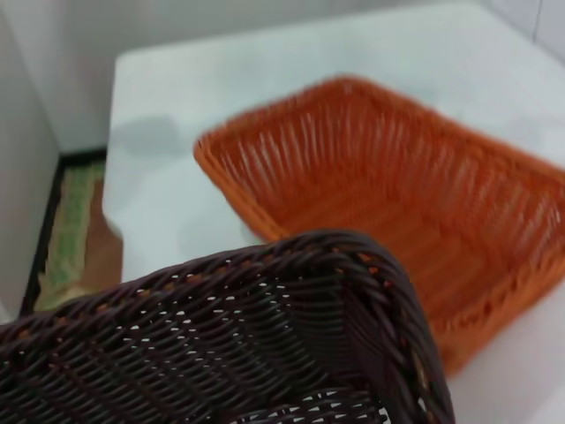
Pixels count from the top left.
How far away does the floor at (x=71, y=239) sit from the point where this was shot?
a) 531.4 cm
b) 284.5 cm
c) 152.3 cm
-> c
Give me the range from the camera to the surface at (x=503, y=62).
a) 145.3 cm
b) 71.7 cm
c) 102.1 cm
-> b
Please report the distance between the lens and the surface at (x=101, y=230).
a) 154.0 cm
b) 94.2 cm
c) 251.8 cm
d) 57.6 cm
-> a
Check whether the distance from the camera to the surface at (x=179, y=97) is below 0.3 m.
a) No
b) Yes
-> a
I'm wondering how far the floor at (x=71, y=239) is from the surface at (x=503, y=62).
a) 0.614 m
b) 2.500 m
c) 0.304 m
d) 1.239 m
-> d
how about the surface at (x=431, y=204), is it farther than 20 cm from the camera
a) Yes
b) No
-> a
